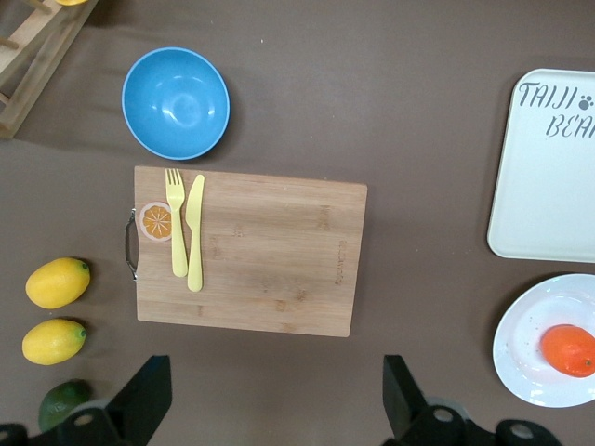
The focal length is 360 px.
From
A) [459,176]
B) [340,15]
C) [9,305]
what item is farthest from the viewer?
[9,305]

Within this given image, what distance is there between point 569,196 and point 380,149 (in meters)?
0.284

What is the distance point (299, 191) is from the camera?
0.510 metres

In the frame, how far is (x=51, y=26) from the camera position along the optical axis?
42.7cm

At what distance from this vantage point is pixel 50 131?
1.643 ft

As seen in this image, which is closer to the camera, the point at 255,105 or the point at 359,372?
the point at 255,105

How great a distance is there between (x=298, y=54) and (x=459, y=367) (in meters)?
0.538

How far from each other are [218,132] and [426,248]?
339mm

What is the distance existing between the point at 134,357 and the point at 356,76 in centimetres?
54.6

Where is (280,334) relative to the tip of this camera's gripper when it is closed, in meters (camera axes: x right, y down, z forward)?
(-0.021, 0.108, 0.404)

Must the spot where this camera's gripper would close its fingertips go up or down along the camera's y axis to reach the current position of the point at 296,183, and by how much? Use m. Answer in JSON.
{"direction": "up", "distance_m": 0.123}

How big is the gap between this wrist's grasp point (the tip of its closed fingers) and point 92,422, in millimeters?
79

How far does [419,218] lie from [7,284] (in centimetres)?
63.4

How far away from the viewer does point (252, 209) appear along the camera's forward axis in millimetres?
516

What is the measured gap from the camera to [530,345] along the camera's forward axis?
0.567 metres

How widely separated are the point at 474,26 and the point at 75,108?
0.550 meters

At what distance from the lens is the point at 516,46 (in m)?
0.476

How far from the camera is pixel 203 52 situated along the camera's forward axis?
479mm

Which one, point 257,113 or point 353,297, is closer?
point 257,113

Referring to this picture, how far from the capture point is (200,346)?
0.573m

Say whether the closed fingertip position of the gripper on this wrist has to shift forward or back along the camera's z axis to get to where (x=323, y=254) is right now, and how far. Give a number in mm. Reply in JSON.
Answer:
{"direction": "forward", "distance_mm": 364}

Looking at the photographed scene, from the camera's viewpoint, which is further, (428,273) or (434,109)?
(428,273)

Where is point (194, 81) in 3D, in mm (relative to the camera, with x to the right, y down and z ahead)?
(-139, -192, 471)

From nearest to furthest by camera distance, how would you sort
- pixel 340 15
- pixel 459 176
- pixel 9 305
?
pixel 340 15 < pixel 459 176 < pixel 9 305

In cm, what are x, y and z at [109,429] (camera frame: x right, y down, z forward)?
(-5.3, 5.6, 9.9)

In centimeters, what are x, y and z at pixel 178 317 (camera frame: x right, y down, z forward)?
(-18.6, 13.9, 55.2)

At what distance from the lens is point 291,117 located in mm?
498
